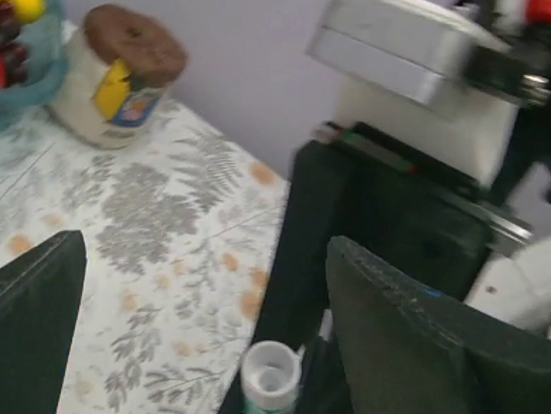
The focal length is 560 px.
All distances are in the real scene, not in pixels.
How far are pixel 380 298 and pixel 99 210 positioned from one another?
1.546ft

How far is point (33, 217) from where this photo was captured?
48.3 centimetres

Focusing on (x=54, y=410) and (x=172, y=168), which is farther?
(x=172, y=168)

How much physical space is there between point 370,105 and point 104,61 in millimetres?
391

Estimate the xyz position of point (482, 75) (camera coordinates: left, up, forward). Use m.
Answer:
(-0.053, 0.034, 0.148)

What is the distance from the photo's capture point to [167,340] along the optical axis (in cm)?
49.0

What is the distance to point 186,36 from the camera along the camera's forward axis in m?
0.721

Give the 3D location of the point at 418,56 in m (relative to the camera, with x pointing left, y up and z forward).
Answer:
(-0.037, 0.039, 0.148)

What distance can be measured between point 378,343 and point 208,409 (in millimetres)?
401

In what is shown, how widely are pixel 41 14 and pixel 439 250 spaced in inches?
20.90

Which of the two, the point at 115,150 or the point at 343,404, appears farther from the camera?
the point at 115,150

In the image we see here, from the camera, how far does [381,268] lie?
11.9cm

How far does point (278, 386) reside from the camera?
0.634 ft

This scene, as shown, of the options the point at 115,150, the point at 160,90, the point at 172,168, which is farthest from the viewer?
the point at 172,168

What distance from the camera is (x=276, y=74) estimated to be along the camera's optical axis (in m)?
0.722

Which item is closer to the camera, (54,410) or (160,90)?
(54,410)

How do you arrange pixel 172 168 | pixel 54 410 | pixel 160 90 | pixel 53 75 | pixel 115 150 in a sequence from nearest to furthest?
1. pixel 54 410
2. pixel 53 75
3. pixel 160 90
4. pixel 115 150
5. pixel 172 168

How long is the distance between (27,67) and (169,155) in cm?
19.1

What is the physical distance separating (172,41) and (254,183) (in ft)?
0.692

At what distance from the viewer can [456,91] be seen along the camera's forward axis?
158 millimetres

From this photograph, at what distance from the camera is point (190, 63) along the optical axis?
2.429 ft

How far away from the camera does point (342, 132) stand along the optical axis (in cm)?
20.3

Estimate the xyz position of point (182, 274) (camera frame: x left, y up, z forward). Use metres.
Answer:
(0.093, -0.066, 0.548)
